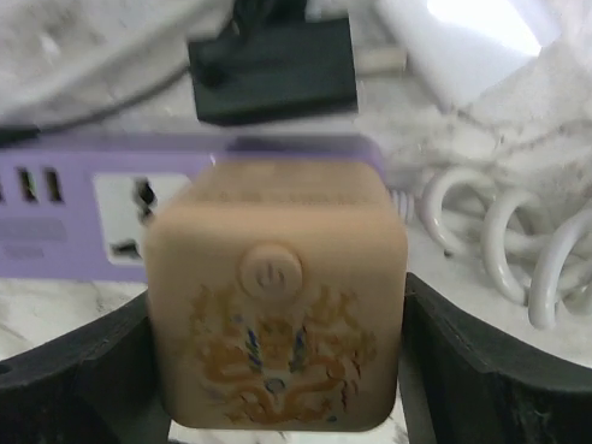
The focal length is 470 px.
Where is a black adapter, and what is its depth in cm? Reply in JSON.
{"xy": [291, 70], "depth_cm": 13.6}
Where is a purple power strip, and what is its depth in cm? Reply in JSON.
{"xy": [5, 232], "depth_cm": 16.7}
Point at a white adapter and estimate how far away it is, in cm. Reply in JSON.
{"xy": [471, 18], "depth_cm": 13.6}
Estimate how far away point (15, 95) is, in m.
0.180
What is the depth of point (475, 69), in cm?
14.1
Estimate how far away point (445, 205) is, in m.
0.184
